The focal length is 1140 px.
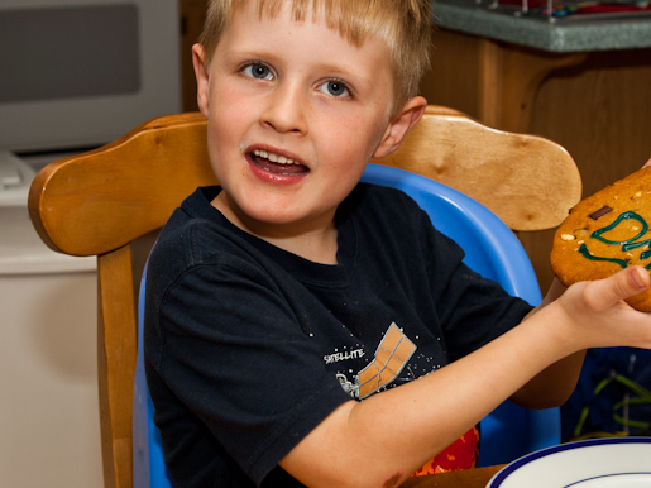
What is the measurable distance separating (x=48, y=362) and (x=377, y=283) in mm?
977

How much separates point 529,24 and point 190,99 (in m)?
2.39

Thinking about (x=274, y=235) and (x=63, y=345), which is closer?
(x=274, y=235)

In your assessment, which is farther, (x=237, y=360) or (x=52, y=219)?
(x=52, y=219)

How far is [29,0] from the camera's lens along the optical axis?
365cm

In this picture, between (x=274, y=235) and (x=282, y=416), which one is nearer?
(x=282, y=416)

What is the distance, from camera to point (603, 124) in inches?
85.8

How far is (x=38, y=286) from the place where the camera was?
1838 mm

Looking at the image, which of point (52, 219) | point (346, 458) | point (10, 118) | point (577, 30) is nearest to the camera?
point (346, 458)

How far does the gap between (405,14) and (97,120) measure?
2.98 metres

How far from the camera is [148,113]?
3877 mm

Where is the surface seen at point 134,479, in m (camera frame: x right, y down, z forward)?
(-0.17, 0.22, 1.06)

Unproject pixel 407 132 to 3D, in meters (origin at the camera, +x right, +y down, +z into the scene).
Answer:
(0.08, -0.11, 1.09)

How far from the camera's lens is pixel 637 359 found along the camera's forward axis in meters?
1.94

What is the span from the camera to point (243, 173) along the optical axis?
922 mm

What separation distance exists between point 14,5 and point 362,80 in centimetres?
295

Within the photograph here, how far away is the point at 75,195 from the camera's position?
40.4 inches

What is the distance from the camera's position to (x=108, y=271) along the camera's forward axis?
1075 mm

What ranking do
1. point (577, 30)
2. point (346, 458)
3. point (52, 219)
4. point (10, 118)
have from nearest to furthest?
1. point (346, 458)
2. point (52, 219)
3. point (577, 30)
4. point (10, 118)

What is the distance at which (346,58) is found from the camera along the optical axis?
36.3 inches

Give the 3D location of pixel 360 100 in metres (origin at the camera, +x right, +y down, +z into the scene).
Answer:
(0.03, -0.12, 0.94)

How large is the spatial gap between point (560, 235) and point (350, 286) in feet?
0.81

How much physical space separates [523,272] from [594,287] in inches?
16.0
